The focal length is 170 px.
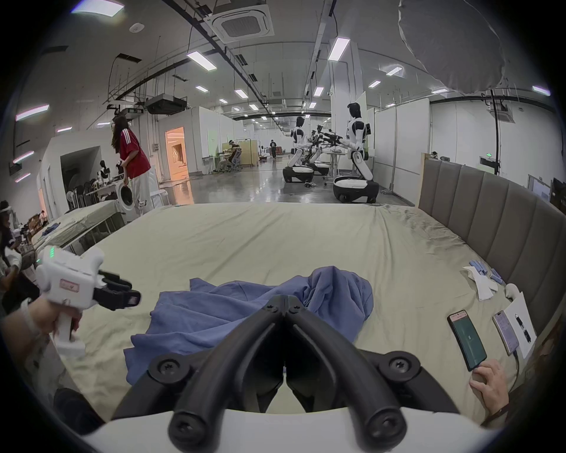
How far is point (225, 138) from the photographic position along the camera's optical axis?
719.2 cm

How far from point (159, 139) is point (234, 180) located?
5050mm

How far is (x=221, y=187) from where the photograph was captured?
163.92 inches

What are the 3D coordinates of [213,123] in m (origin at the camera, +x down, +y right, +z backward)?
(-4.919, -3.312, -6.556)

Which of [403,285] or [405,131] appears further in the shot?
[405,131]

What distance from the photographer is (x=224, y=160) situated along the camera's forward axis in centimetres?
665.9

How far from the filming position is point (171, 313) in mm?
280

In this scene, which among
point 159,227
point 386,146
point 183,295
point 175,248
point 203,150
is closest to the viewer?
point 183,295

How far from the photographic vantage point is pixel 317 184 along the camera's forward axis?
3.709m

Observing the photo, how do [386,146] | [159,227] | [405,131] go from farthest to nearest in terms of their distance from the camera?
[386,146]
[405,131]
[159,227]

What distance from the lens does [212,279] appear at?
0.416m

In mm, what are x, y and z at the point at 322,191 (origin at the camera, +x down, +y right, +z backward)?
(-678, 758, -3163)

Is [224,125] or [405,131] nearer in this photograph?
[405,131]

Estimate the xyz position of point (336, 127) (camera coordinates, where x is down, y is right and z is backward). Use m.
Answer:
(-3.475, 1.883, -5.039)

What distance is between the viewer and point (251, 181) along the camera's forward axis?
454.3 cm

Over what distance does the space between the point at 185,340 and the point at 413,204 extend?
3156 millimetres

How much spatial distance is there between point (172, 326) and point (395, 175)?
12.249 feet

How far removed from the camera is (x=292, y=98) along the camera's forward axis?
673.5 cm

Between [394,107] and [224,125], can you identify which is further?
[224,125]

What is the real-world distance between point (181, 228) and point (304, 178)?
339.4cm

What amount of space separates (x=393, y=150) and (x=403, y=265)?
3334mm

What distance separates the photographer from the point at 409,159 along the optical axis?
2.206 meters

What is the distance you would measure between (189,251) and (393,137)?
3.771 m
